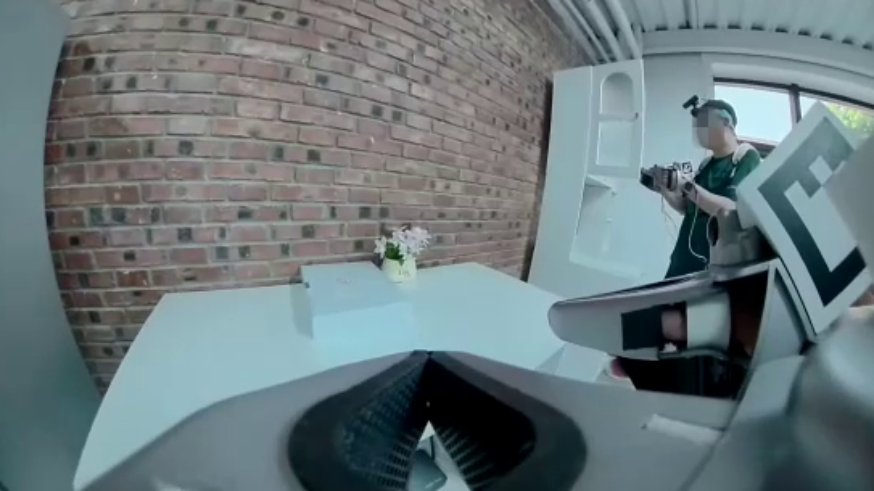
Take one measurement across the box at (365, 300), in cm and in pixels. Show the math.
Actual size ≈ 23.3 cm
Edges: (307, 303), (407, 299)
Size in pixels = sqrt((407 - 307)^2 + (303 - 299)^2) = 100 px
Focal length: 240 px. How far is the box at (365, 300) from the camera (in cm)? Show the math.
Distance = focal length * actual size / size in pixels = 240 * 23.3 / 100 = 55.9 cm
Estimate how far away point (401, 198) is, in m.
0.893
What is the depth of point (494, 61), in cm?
101.8
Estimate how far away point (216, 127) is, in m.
0.505
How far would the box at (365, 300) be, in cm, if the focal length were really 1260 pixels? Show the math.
Distance = focal length * actual size / size in pixels = 1260 * 23.3 / 100 = 293.6 cm
